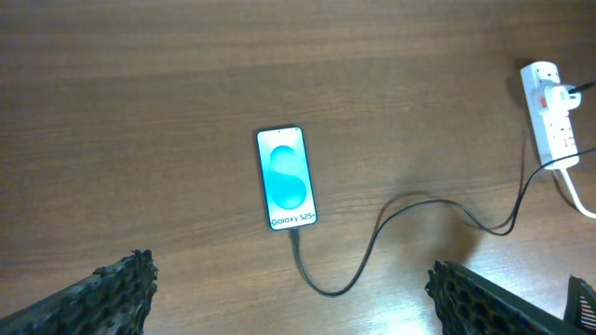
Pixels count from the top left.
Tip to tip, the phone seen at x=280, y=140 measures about 6.2 in.
